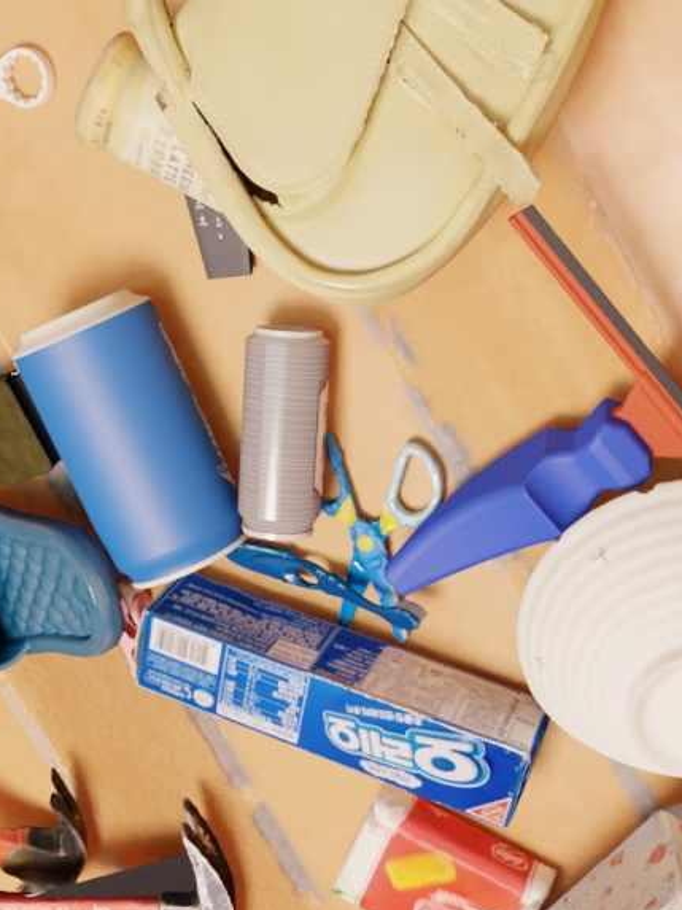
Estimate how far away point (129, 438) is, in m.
0.741
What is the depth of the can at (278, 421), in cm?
75.7
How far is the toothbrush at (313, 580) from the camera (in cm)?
80.1
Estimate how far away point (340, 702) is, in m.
0.775
